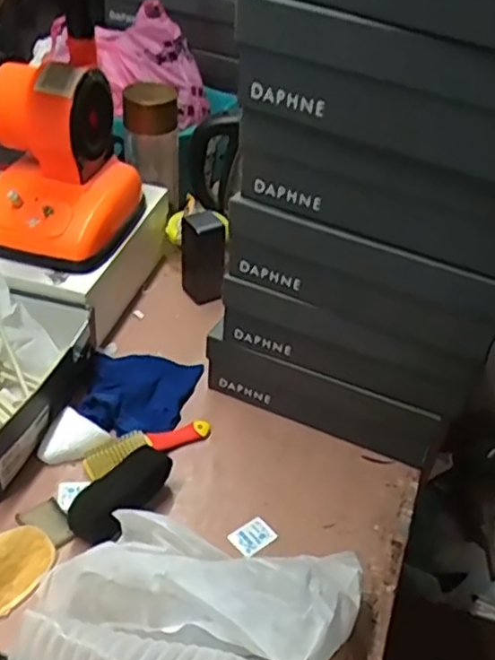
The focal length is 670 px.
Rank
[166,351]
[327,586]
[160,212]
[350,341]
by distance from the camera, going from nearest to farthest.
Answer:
[327,586]
[350,341]
[166,351]
[160,212]

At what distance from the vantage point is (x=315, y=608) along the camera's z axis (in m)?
0.56

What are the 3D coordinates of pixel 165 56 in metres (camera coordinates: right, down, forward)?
(-0.136, -0.452, 1.152)

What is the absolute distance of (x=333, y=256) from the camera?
2.223ft

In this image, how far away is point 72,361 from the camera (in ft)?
2.64

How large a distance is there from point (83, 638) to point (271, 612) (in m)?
0.16

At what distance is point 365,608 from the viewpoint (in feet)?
2.15

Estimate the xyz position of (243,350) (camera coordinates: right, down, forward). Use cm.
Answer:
(-0.5, 2.5, 81.6)

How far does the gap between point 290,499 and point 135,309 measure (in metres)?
0.39

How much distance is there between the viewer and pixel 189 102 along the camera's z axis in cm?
115.8

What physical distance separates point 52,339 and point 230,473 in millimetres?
300

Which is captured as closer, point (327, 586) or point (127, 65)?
point (327, 586)

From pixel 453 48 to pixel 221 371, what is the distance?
47.8cm

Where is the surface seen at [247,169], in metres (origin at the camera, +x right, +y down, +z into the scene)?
(0.000, -0.162, 0.693)

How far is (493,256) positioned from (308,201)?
183mm

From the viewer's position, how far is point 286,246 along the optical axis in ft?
2.29

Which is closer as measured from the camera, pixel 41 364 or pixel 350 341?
pixel 350 341

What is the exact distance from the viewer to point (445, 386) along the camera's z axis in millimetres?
722

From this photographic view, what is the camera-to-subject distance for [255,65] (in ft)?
1.98

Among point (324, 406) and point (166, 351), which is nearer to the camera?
point (324, 406)

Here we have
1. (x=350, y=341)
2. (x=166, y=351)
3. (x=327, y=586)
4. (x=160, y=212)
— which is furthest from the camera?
(x=160, y=212)

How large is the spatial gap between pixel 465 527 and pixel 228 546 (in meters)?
0.69

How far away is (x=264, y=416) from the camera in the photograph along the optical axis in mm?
860
